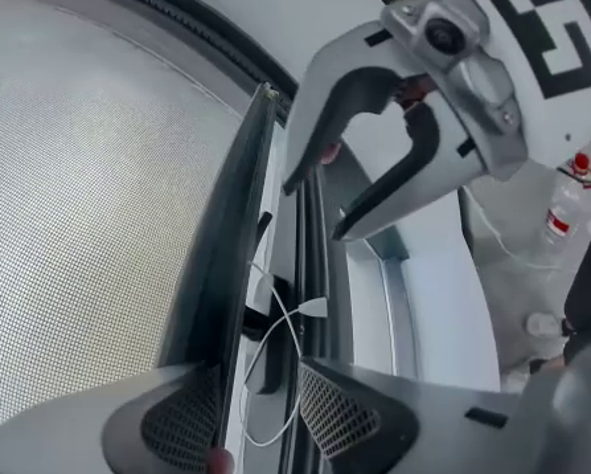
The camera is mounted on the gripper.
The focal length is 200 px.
How far into the scene is pixel column 191, row 101, counting from the camera? I need it in centimetres. No need to be exact. Just the number. Answer: 27
distance from camera to the bar at column 232, row 236? I need it in centimetres. No need to be exact. Just the number. Answer: 14
Distance from camera to pixel column 232, row 119 minus distance to pixel column 384, row 192: what is it? I need it in centimetres. No need to be exact. Just the number. Answer: 23
Give the 3D distance separating pixel column 384, row 192 and the bar at column 232, row 236. I need it in centimetres. No need to be exact. Just the number. Answer: 10
Is pixel column 245, row 387 or pixel column 378, row 278 the nearer one? Answer: pixel column 245, row 387
